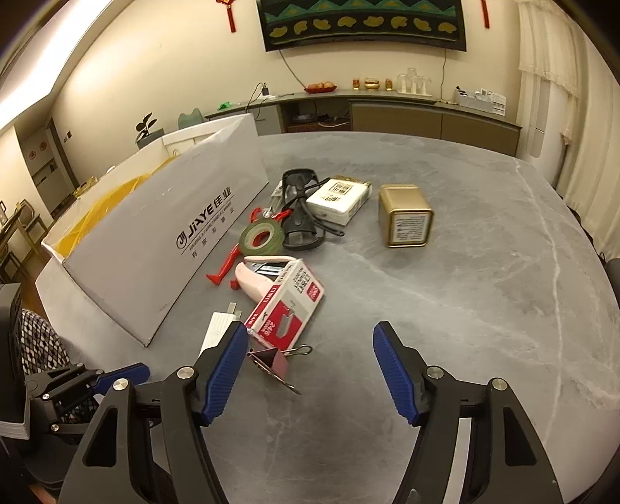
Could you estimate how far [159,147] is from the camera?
0.361 metres

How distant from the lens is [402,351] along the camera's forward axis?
0.087m

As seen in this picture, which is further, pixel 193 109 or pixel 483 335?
pixel 193 109

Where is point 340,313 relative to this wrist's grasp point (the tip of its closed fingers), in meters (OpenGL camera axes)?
(0.025, -0.006, -0.064)

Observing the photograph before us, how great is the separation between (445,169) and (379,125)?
1.142 meters

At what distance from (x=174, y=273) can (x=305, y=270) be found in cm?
14.2

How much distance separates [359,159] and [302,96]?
4.285 ft

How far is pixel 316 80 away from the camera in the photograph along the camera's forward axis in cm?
140.3

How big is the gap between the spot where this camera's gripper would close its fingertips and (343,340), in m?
0.058

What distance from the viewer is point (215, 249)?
27.7 centimetres

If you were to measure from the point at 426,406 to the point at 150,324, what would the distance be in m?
0.236

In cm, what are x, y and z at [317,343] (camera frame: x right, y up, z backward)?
(0.6, -6.2, -17.8)

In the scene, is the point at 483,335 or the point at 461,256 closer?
the point at 483,335

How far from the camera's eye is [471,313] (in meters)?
0.170

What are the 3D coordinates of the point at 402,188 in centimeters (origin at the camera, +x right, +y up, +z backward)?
(9.7, 7.8, -22.8)

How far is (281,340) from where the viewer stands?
0.541 ft

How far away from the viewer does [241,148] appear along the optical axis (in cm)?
28.5

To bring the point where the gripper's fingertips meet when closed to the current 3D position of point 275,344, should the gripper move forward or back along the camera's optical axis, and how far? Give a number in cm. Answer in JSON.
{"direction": "forward", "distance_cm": 3.1}

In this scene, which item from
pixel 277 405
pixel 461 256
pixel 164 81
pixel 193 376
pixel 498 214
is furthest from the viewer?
pixel 164 81

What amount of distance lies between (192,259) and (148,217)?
8.0cm

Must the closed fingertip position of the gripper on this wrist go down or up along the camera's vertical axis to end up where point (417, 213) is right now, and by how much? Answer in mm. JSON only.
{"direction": "up", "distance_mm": 83}

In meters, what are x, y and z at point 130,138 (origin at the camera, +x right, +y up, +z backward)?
(-2.253, 1.568, -2.058)

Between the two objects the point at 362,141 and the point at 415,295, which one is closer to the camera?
the point at 415,295

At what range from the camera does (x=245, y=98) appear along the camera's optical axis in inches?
62.84

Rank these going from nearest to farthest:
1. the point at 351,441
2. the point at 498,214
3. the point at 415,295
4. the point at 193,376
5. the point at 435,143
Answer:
the point at 193,376
the point at 351,441
the point at 415,295
the point at 498,214
the point at 435,143

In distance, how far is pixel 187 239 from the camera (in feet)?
0.762

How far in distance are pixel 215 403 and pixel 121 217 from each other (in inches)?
6.75
